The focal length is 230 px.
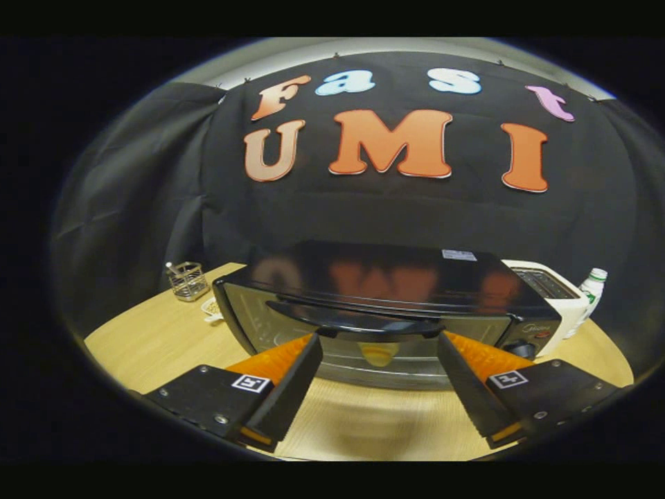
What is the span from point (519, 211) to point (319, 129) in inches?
30.88

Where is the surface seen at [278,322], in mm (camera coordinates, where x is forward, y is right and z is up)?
(225, -60, -87)

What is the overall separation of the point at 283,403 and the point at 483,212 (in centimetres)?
77.4

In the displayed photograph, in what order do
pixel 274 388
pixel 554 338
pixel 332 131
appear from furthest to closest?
pixel 332 131 → pixel 554 338 → pixel 274 388

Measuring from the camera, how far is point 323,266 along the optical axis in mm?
286

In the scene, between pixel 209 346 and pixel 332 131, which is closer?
pixel 209 346

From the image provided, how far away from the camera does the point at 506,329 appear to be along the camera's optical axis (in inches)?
5.67

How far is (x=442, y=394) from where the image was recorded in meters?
0.216

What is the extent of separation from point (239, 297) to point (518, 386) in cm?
25.0

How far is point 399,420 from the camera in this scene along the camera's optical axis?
195 mm

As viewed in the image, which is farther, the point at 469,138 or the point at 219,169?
the point at 219,169

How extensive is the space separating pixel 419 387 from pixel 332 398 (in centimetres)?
11.9

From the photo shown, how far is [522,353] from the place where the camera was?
13.2 cm

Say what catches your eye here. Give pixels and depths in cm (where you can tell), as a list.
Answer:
- wire basket (187, 279)
- bottle (592, 285)
- white toaster (549, 284): 26.7 cm
- door (276, 322): 22.7 cm
- toaster oven (386, 277): 24.5 cm
- worktop (137, 339)

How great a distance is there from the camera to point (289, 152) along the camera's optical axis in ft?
2.657

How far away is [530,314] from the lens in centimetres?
13.5

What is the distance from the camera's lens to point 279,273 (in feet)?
0.861

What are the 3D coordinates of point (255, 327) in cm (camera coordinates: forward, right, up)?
(24.5, -9.6, -10.3)
